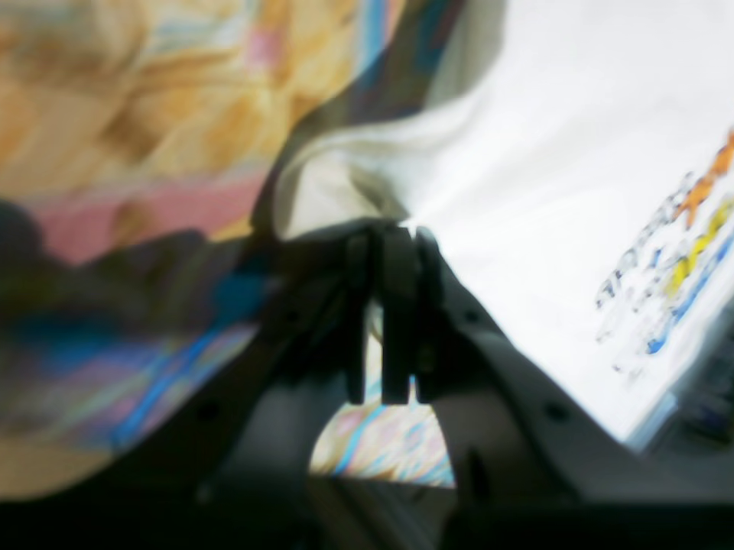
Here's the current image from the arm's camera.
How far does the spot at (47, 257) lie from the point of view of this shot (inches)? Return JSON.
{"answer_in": 3.0}

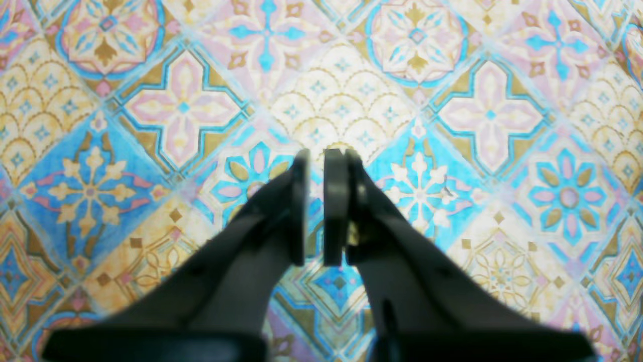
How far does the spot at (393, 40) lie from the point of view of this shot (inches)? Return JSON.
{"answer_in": 8.8}

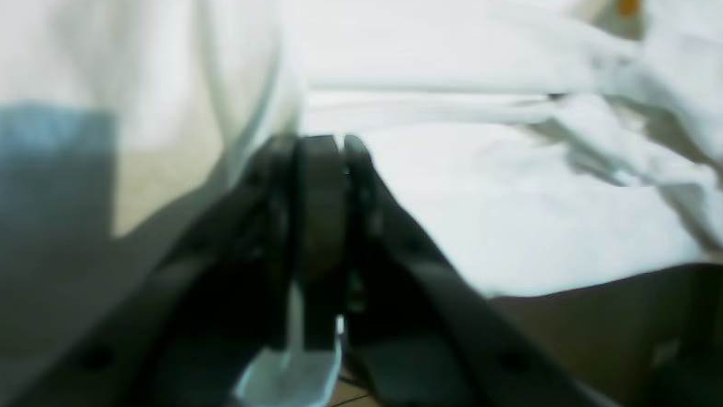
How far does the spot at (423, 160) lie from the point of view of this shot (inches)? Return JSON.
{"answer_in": 9.0}

